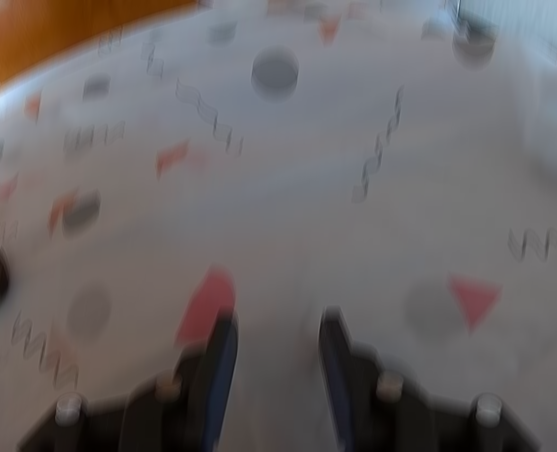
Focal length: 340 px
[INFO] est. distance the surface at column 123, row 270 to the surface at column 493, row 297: 17.9cm
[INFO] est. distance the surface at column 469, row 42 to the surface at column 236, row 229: 18.5cm
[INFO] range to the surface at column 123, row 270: 15.8cm
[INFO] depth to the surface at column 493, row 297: 12.7cm
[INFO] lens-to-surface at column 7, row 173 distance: 23.6cm
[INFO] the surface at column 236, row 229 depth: 16.6cm
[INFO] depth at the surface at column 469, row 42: 16.6cm
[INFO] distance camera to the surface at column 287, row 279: 14.5cm
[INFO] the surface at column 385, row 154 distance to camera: 18.4cm
